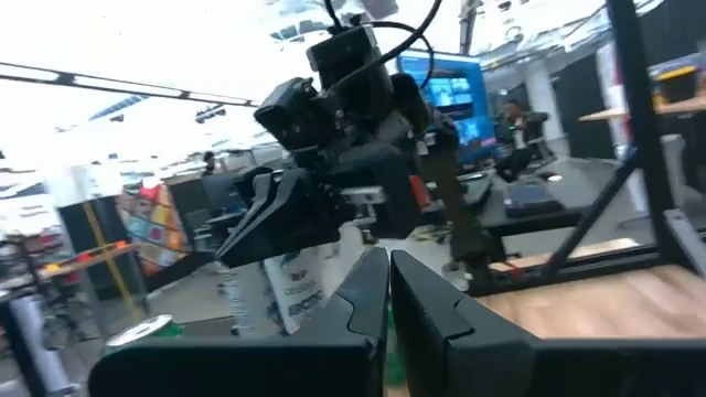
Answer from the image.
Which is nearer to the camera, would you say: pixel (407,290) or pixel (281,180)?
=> Pixel (407,290).
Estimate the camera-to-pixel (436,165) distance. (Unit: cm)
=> About 62 cm.
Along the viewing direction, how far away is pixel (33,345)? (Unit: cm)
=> About 253 cm.
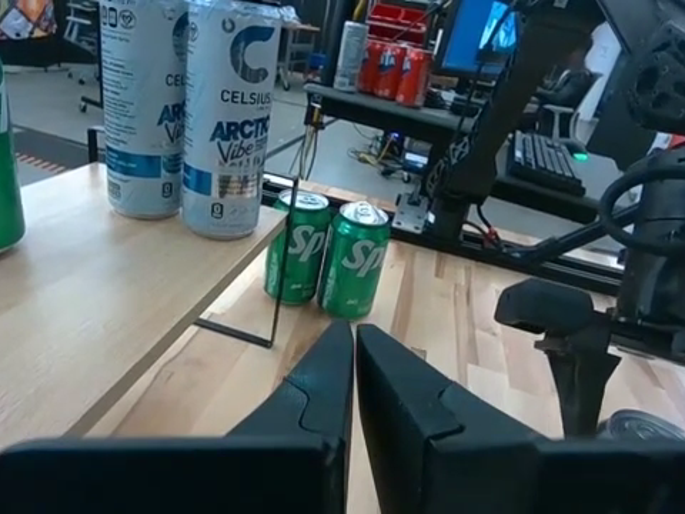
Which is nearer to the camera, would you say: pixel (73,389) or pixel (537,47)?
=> Pixel (73,389).
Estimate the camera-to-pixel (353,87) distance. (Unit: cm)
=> About 114 cm.
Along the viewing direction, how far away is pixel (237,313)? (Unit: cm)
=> About 50 cm.
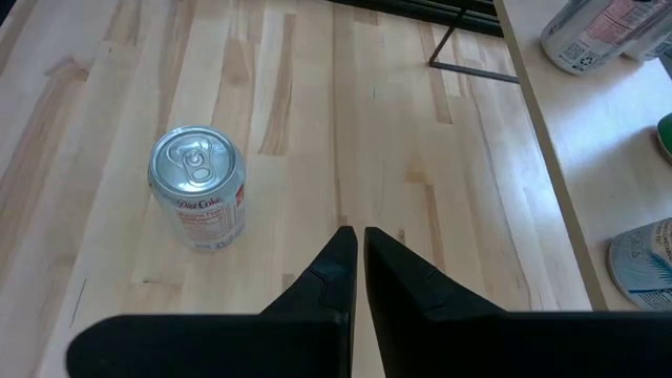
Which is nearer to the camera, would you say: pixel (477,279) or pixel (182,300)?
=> Pixel (182,300).
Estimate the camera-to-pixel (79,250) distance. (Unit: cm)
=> About 29 cm.
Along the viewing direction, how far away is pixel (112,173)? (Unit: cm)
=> About 33 cm.
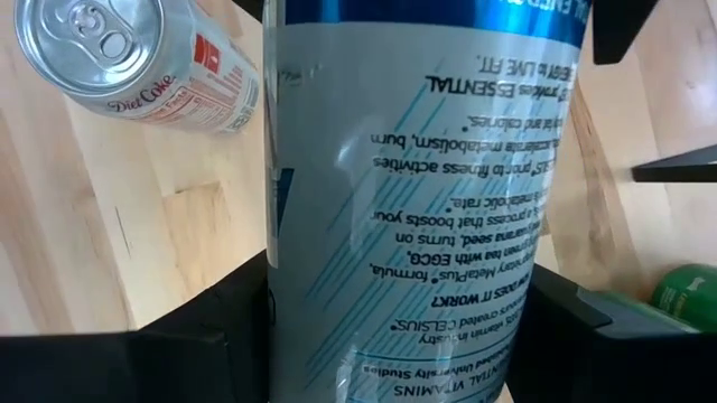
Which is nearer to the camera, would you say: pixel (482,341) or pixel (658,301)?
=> Pixel (482,341).
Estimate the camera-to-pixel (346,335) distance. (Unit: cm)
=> About 6 cm.
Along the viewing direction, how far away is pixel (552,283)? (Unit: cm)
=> About 8 cm.
